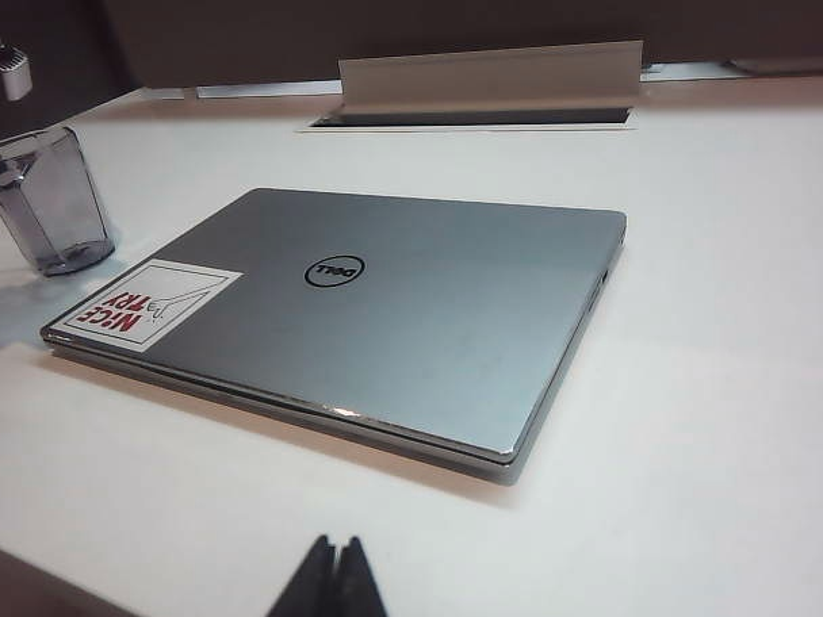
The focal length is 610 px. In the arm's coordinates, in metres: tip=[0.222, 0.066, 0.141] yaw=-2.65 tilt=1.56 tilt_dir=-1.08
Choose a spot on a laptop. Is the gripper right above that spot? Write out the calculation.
Laptop: pixel (390, 311)
Spot straight below the gripper: below the picture
Offset right in the picture ~ -0.014 m
Offset up in the picture ~ 0.241 m
Picture right, in the arm's axes = (cos(yaw), sin(yaw)) = (cos(-2.65), sin(-2.65)) = (-0.882, -0.472)
Picture up, in the arm's axes = (-sin(yaw), cos(yaw)) = (0.472, -0.882)
Move = offset right * picture right + offset up * picture up = -0.014 * (-0.882, -0.472) + 0.241 * (0.472, -0.882) = (0.126, -0.206) m
New position = tip + move = (0.222, 0.066) + (0.126, -0.206) = (0.348, -0.140) m
Length of the move = sqrt(0.126**2 + (-0.206)**2) = 0.241 m
Lined up (within 0.02 m)? 0.241 >= 0.02, so no
